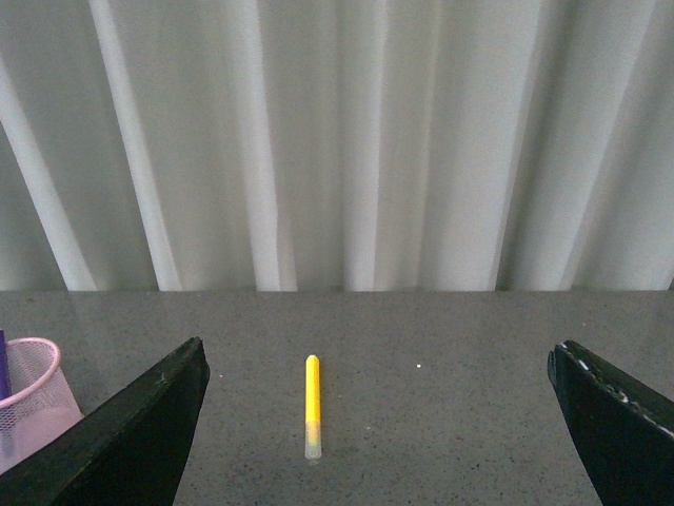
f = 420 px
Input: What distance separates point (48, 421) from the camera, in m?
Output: About 0.377 m.
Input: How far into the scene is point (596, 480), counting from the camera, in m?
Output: About 0.084 m.
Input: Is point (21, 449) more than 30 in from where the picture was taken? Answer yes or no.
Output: No.
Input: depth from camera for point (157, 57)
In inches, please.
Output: About 19.9 in.
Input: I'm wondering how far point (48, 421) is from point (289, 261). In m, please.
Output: About 0.358 m.
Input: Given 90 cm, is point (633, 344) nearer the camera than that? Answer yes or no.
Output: Yes.
